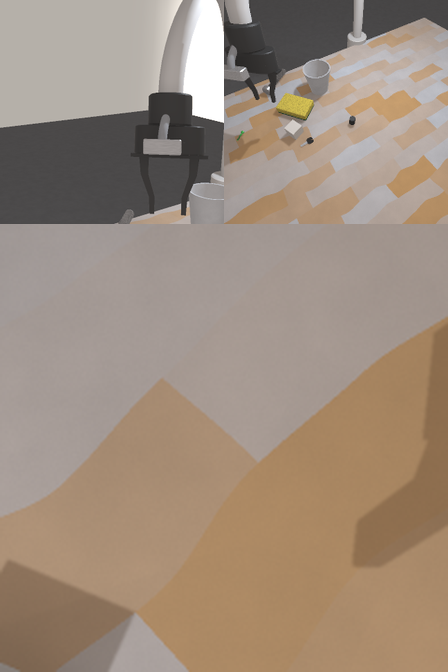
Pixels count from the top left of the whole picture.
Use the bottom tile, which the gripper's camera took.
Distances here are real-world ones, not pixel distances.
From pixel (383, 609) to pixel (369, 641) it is 1cm.
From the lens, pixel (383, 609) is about 21cm away.
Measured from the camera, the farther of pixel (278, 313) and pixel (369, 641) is pixel (278, 313).
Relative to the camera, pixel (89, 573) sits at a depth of 23cm.
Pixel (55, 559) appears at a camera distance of 23cm.
